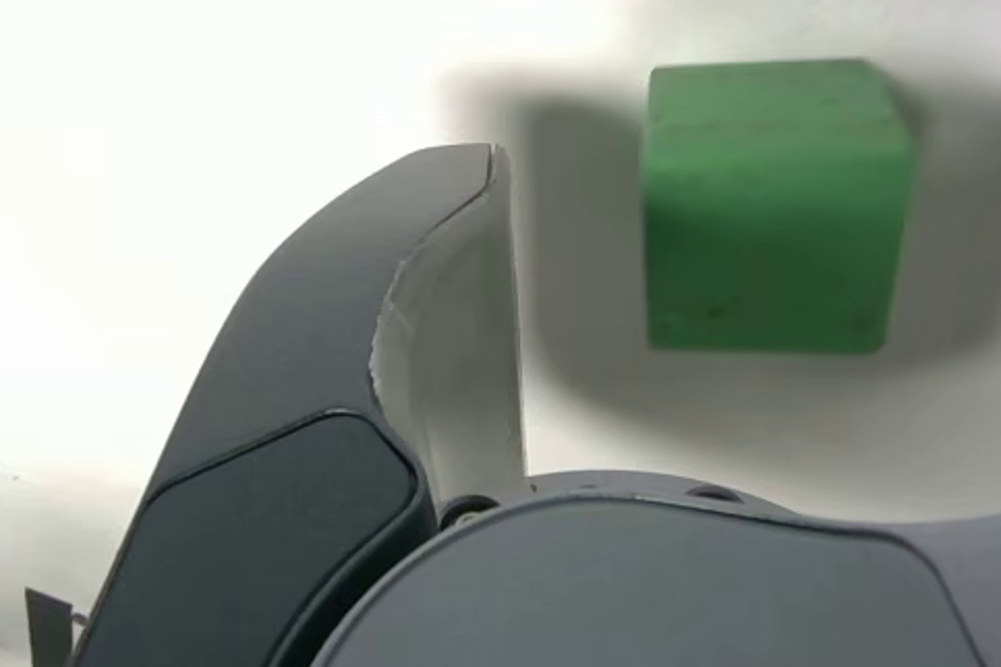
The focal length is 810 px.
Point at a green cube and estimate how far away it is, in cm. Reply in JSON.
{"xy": [776, 210], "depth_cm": 11.9}
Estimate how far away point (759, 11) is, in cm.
15.0
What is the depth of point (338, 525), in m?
0.065
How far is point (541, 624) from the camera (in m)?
0.053
